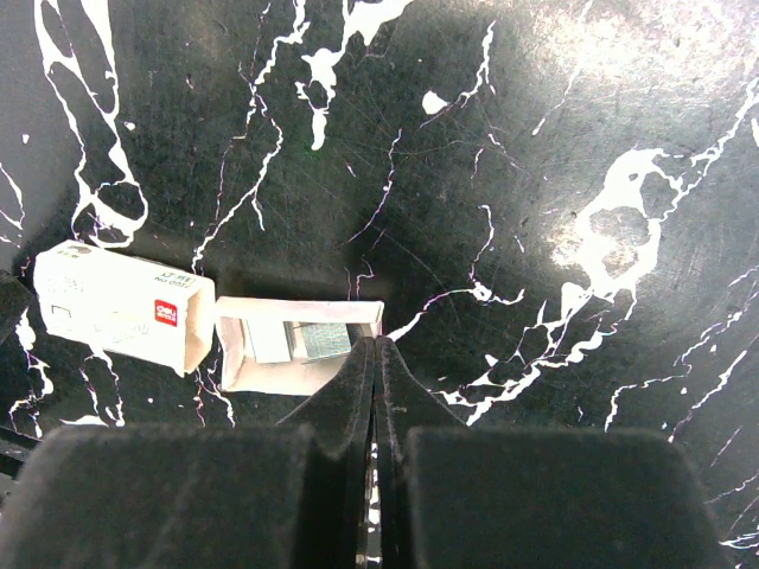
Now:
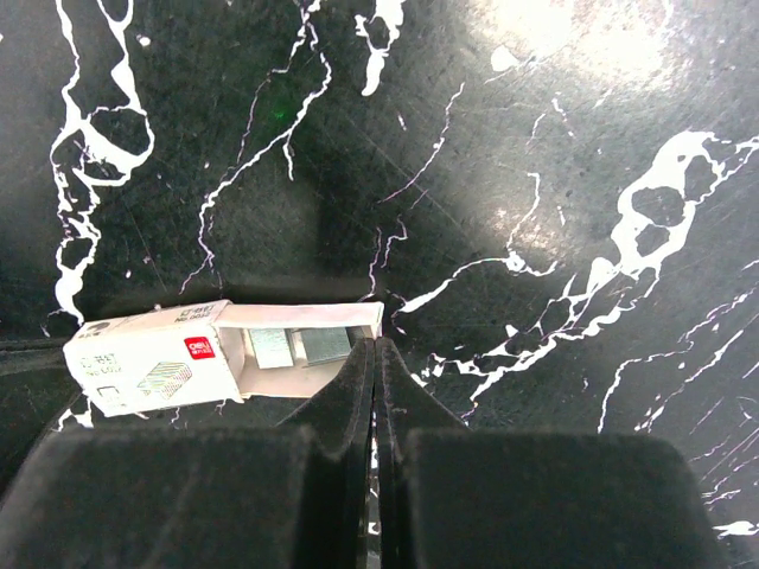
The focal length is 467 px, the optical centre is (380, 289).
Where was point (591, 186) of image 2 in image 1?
[544, 213]
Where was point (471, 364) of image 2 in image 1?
[457, 395]
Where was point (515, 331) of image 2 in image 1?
[495, 360]
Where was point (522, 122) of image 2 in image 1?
[462, 159]
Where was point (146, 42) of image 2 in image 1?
[132, 126]
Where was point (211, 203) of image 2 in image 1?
[200, 256]
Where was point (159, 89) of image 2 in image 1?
[146, 164]
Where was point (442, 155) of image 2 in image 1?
[393, 197]
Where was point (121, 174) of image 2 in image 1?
[126, 237]
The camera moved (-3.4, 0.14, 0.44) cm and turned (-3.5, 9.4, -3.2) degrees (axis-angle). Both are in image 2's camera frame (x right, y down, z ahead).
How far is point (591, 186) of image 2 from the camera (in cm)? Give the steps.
Match in image 1: (544, 213)
Lens distortion: small
Without the rotation = (544, 213) rotated by (3.5, -9.4, 3.2) degrees = (468, 194)
Disparity in x = 468 - 591 = -123 px
Pixels from centre = 468 - 380 = 88 px
Depth = (focal length * move right - pixels from centre * move ahead) / disparity = (467 * (-3.4) - 88 * 0.44) / (-123) = (-1587.8 - 38.72) / (-123) = -1626.52 / (-123) = 13.2 cm
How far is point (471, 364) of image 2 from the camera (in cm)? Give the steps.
Match in image 1: (457, 395)
Lens distortion: small
Without the rotation = (457, 395) rotated by (3.5, -9.4, 3.2) degrees = (374, 366)
Disparity in x = 374 - 471 = -97 px
Pixels from centre = 374 - 380 = -6 px
Depth = (focal length * move right - pixels from centre * move ahead) / disparity = (467 * (-3.4) - (-6) * 0.44) / (-97) = (-1587.8 - (-2.64)) / (-97) = -1585.16 / (-97) = 16.3 cm
